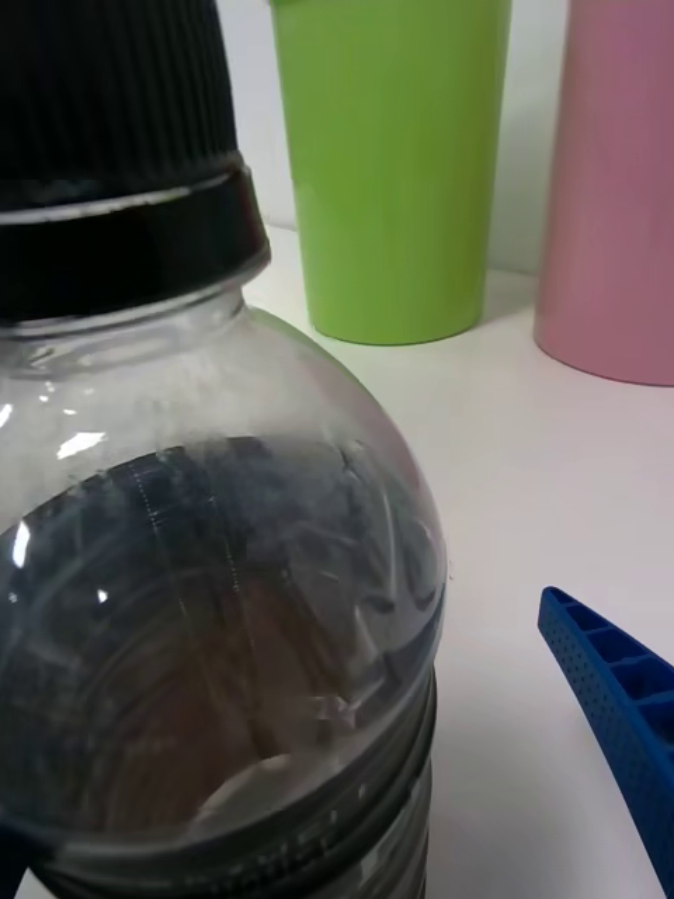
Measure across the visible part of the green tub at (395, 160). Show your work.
Physical span ≈ 14.5 cm
Edge pixels: (291, 172), (494, 172)
Apparent span = 494 - 291 = 203 px
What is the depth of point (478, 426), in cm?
32.0
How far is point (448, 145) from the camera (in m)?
0.348
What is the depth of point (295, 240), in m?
0.716
